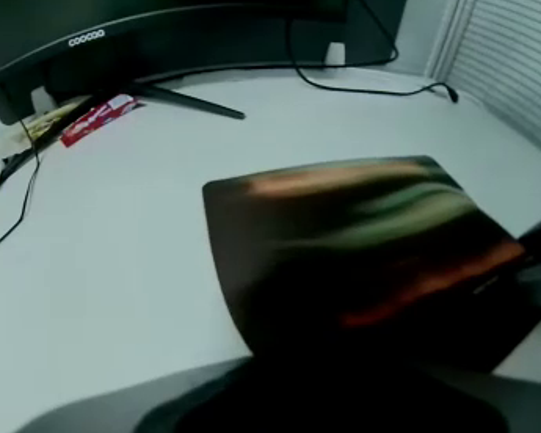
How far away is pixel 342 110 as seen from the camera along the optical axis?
0.302m

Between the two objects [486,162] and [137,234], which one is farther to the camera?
[486,162]

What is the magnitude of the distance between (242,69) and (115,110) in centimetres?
23.9

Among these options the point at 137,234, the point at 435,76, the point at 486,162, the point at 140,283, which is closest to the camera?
the point at 140,283

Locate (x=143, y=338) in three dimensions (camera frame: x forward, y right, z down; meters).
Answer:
(0.111, -0.070, 0.063)

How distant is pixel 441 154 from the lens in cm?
24.2

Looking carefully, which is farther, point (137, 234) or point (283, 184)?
point (283, 184)

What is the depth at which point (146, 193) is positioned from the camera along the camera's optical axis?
0.613 ft

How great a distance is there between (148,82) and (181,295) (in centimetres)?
40.2

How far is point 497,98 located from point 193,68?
0.682m

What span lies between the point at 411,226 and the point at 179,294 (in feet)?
0.542

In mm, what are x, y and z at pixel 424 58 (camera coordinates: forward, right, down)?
(514, 403, -451)

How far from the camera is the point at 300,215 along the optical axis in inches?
6.59

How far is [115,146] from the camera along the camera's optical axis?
9.33 inches

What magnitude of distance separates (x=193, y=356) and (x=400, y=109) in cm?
40.7

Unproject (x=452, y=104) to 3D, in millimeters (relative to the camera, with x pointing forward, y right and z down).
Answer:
(386, 365, -246)

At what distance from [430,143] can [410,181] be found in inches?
4.49

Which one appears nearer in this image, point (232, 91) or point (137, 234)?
point (137, 234)

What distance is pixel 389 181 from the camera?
0.196 meters

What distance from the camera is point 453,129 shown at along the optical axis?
11.68 inches

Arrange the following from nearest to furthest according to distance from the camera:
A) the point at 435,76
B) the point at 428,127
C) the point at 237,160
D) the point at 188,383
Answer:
the point at 188,383
the point at 237,160
the point at 428,127
the point at 435,76

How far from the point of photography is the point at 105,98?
28.9cm

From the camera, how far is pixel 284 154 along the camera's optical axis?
223 millimetres
